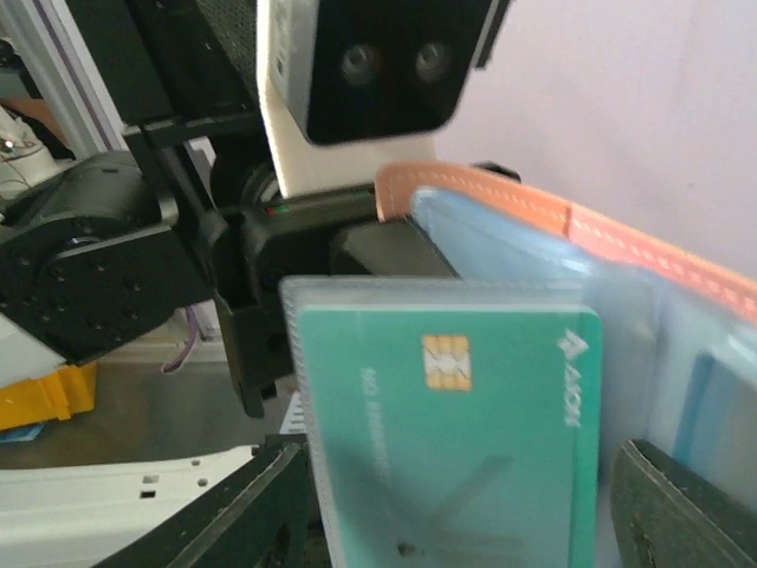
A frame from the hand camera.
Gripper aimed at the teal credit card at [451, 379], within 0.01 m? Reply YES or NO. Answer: NO
